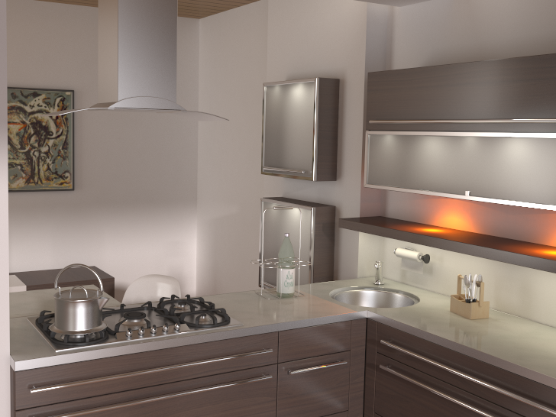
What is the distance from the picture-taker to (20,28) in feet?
16.6

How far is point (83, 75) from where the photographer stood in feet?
17.6

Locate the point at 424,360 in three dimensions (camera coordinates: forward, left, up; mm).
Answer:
(2854, -606, -628)

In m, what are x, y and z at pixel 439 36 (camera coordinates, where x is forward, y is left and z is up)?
(3.50, -0.83, 0.89)

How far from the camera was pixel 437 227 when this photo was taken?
3498 mm

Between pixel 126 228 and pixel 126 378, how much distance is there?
10.5 feet

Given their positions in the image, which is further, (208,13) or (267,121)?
(208,13)

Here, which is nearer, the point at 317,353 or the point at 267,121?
the point at 317,353

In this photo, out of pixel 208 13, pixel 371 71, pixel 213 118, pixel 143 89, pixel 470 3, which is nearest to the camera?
pixel 143 89

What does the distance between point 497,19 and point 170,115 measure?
3247mm

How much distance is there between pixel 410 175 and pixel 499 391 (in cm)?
113

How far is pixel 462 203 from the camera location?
135 inches

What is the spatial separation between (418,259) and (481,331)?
2.39 ft

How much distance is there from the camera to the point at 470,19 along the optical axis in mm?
3329

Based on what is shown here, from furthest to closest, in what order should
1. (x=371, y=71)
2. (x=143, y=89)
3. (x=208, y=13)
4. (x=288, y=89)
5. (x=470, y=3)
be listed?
(x=208, y=13) → (x=288, y=89) → (x=371, y=71) → (x=470, y=3) → (x=143, y=89)

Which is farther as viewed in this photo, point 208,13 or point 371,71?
point 208,13

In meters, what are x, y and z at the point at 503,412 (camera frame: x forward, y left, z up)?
(2.57, -0.84, -0.75)

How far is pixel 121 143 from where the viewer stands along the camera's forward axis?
5.58 meters

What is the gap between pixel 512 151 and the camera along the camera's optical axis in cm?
278

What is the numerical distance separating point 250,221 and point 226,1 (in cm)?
167

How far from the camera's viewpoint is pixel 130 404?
2.57m

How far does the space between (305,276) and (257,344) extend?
3.99 feet

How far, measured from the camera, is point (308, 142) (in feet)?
13.1
